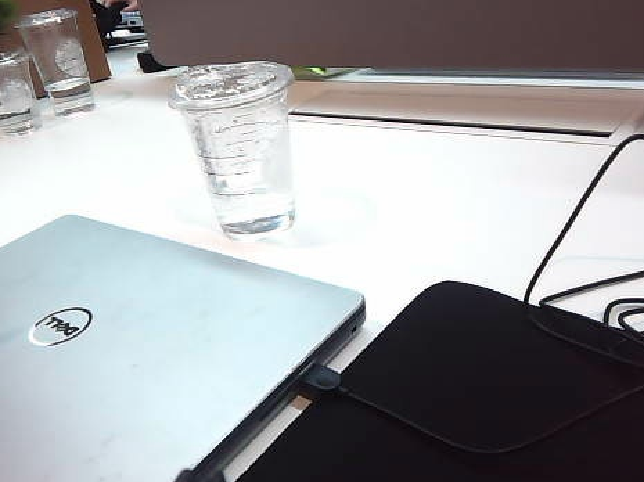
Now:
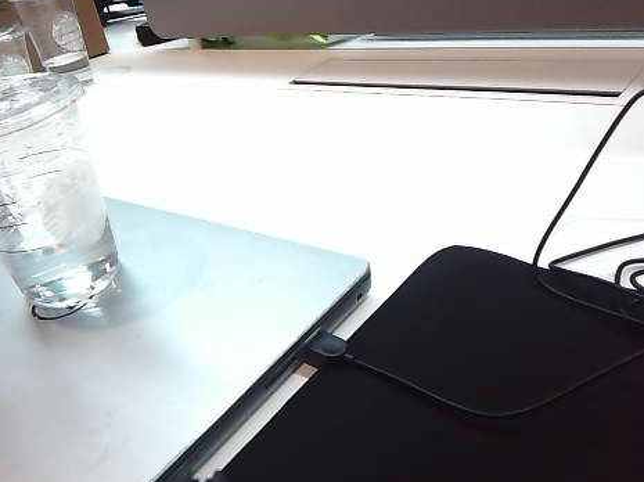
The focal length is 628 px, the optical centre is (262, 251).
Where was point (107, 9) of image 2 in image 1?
[109, 34]
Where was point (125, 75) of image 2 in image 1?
[126, 100]
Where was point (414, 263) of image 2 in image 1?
[407, 298]
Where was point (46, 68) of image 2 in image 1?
[48, 93]
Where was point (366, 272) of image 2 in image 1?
[360, 305]
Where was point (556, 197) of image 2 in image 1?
[546, 235]
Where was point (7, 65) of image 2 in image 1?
[10, 89]
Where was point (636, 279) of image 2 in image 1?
[624, 319]
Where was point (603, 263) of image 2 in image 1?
[591, 303]
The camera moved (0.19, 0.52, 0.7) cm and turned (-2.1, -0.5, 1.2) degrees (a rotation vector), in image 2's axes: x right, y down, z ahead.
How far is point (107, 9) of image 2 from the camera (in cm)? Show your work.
Same point in image 1: (109, 34)
Lens distortion: small
Without the rotation = (109, 34) rotated by (2.1, 0.5, -1.2) degrees = (108, 12)
Disparity in y = 12 - 9 = 3 px, too small to triangulate
Depth by eye ~ 142.8 cm
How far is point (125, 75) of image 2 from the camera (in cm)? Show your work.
Same point in image 1: (126, 100)
Lens distortion: small
Without the rotation = (126, 100) rotated by (2.1, 0.5, -1.2) degrees = (127, 79)
Disparity in y = 79 - 75 = 4 px, too small to triangulate
Depth by eye ~ 98.0 cm
